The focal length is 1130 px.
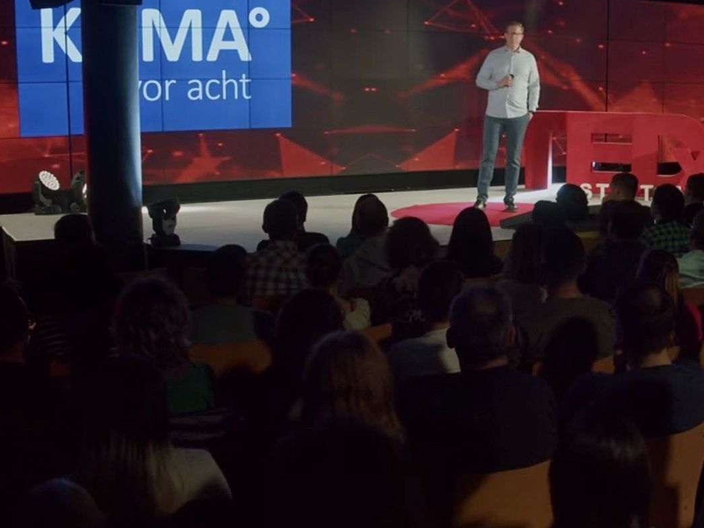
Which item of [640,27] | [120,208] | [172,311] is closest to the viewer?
[172,311]

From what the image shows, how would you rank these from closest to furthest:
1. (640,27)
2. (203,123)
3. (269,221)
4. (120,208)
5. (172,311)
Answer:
(172,311)
(269,221)
(120,208)
(203,123)
(640,27)

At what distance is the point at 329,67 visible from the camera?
12.5 m

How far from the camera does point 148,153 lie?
38.4 ft

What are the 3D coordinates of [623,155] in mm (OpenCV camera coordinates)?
(2793, -1119, 11395)

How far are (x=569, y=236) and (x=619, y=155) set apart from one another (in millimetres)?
7703

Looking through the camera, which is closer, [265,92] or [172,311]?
[172,311]

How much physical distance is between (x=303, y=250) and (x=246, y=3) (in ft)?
21.3

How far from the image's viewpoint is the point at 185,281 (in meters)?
6.16

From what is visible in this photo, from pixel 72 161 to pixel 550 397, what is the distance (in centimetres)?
899

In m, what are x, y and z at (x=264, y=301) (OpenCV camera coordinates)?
(-0.36, 0.16, 4.80)

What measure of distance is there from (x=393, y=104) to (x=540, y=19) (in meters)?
2.19

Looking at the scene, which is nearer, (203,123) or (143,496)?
(143,496)

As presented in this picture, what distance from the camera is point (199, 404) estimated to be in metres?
3.17

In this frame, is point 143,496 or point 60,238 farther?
point 60,238

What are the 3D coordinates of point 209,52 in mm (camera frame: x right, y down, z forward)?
(-1468, -2188, 11802)

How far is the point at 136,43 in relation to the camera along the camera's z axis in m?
8.33

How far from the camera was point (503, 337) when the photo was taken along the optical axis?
9.83ft

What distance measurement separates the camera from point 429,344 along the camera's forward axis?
3499mm

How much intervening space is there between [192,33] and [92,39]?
3.71 metres

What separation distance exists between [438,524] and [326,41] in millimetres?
10163

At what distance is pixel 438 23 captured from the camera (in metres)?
13.0

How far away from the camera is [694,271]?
5.03 metres
